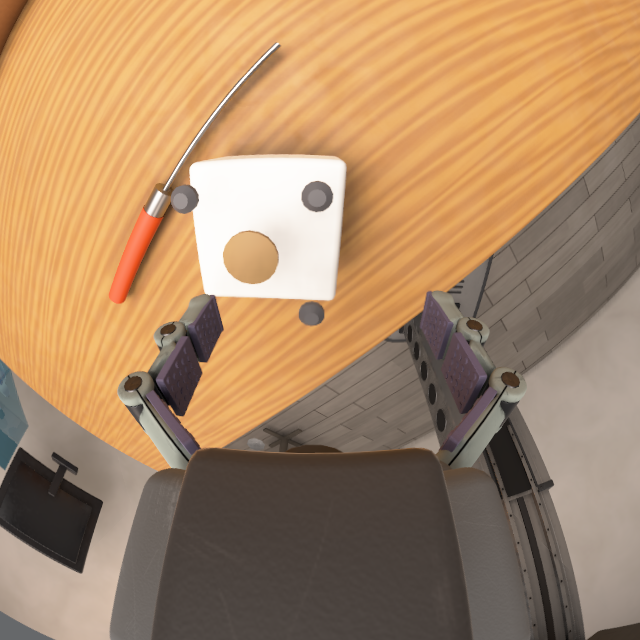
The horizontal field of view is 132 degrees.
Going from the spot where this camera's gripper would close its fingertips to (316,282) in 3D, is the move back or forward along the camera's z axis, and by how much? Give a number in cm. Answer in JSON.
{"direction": "forward", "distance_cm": 9.0}

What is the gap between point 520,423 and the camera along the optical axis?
50.6 centimetres

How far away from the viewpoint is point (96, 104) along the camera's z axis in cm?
18.0

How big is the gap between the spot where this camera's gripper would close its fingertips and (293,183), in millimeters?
103

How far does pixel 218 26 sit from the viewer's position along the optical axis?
0.499 ft

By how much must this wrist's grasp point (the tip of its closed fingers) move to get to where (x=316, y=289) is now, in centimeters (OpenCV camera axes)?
(-0.3, -2.0, 9.4)

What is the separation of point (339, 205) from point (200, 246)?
0.12 meters

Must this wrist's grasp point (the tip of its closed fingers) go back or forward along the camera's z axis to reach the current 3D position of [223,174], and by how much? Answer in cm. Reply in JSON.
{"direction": "forward", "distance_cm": 3.6}

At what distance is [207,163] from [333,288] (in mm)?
145

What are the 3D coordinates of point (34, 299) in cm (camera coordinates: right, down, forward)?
(-56.0, -4.0, 33.7)

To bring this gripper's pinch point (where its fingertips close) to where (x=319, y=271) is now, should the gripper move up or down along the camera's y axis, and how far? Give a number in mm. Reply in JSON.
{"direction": "up", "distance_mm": 34}

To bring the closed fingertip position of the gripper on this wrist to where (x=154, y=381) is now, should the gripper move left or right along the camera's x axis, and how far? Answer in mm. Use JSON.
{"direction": "left", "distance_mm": 64}

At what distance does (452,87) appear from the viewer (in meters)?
0.19

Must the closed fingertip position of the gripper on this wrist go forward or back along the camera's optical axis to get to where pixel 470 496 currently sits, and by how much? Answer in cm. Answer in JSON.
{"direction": "back", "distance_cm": 10.0}

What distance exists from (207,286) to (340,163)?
0.15 metres

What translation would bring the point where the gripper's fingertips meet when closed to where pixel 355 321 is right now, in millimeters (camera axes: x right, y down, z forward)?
(46, 7, 224)

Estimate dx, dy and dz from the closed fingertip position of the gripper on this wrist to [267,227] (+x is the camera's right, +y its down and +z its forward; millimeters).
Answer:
(-41, -65, 62)

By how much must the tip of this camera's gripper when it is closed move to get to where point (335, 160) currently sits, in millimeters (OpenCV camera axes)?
(11, -108, 35)

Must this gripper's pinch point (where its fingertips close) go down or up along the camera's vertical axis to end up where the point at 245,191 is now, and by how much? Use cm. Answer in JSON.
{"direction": "up", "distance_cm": 8.9}

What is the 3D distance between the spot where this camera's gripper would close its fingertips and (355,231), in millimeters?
183
